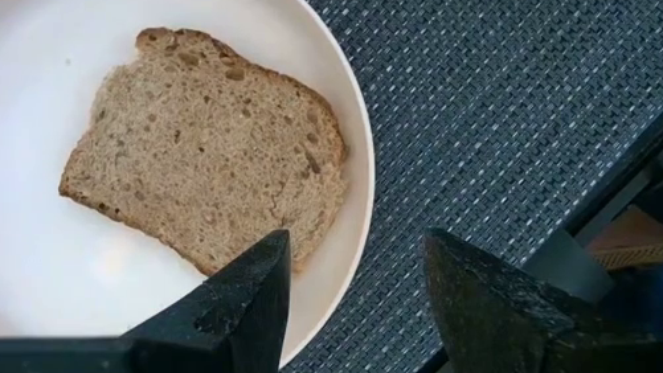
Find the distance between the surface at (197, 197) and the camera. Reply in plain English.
As far as I can tell, the surface at (197, 197) is 175 millimetres from the camera.
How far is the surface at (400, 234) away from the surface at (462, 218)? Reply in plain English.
Going straight from the surface at (400, 234) to the surface at (462, 218) covers 28 millimetres.
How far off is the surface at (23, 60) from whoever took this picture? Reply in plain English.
The surface at (23, 60) lies at roughly 169 millimetres from the camera.
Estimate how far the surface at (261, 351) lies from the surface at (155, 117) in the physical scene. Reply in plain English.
The segment joining the surface at (155, 117) and the surface at (261, 351) has a length of 128 millimetres.
